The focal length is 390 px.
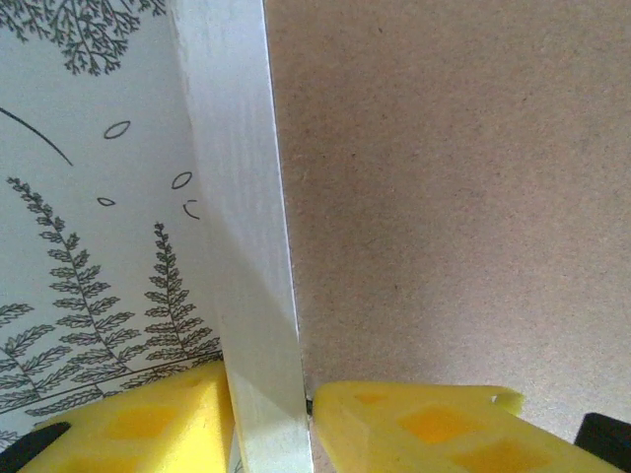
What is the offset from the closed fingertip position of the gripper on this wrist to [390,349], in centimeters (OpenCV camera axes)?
(1.8, -0.4, 1.1)

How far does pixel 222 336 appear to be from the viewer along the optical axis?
0.260 ft

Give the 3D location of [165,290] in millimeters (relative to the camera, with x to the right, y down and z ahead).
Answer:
(-35, 12, 86)

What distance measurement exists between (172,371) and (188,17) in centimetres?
7.5

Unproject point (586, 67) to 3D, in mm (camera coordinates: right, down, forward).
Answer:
(66, -42, 93)

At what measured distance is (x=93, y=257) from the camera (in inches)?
3.21

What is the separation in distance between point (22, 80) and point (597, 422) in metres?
0.118

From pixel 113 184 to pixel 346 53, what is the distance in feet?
0.184

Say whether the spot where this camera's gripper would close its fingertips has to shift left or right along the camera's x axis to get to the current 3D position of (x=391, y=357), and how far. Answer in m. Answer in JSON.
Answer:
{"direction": "right", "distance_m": 0.018}

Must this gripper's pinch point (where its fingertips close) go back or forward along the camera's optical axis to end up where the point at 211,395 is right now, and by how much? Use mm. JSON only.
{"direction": "back", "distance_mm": 19}

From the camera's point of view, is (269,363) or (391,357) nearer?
(269,363)

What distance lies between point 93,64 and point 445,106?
0.074 metres

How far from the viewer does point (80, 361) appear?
0.086 m

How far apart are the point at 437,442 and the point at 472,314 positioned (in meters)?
0.048

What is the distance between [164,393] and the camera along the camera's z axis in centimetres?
7.4

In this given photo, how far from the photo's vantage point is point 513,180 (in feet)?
0.317

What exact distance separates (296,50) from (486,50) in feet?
0.144

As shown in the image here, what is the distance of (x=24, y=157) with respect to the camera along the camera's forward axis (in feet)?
0.244

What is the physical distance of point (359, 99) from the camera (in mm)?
84

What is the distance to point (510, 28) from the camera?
0.087 meters

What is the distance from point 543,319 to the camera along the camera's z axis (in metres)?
0.111

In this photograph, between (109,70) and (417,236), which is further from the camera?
(417,236)

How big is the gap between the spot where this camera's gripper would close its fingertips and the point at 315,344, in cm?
0.9

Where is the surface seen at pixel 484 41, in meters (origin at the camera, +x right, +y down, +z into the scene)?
(0.038, -0.044, 0.086)
